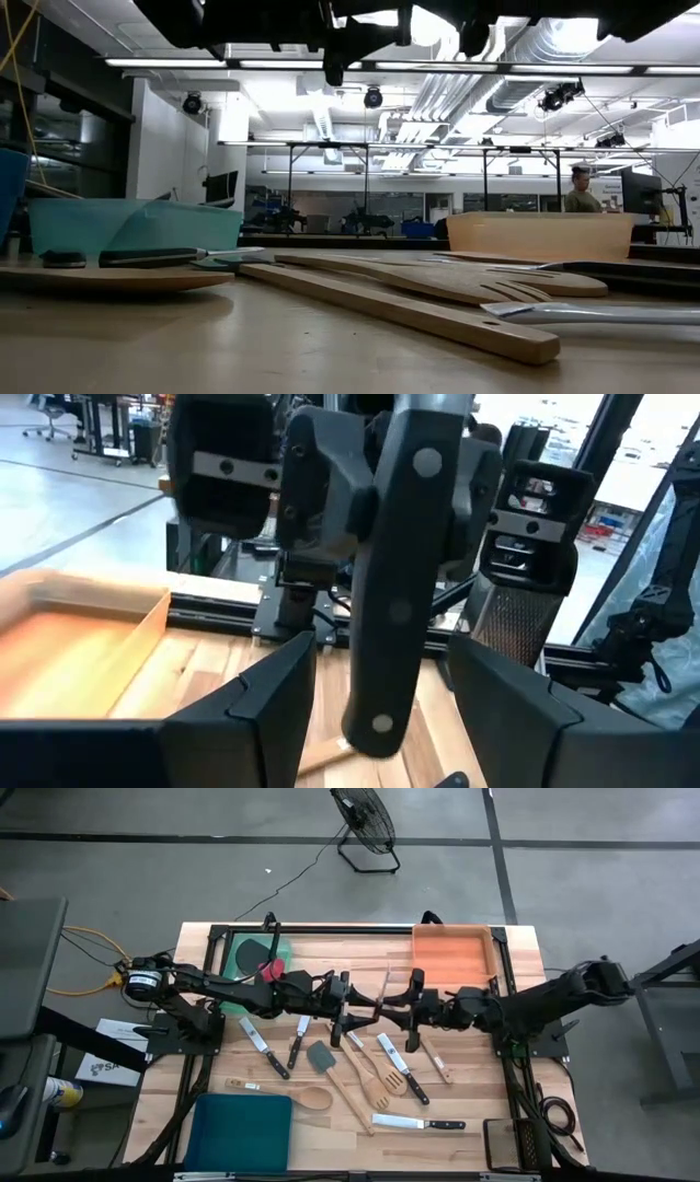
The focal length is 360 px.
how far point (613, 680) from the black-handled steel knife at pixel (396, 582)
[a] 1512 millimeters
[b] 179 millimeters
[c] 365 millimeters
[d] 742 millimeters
d
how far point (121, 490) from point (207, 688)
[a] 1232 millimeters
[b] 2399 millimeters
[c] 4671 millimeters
c
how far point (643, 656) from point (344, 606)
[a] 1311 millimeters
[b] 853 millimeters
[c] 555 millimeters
c
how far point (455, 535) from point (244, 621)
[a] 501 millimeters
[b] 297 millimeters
a
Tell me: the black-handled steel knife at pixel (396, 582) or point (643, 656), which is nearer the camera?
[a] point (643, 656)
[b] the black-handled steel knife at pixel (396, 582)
b
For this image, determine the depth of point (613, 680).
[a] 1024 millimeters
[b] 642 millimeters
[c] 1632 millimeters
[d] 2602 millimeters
b
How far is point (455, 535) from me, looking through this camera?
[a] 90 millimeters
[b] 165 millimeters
a
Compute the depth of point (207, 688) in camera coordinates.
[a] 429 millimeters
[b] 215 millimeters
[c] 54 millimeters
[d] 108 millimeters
a
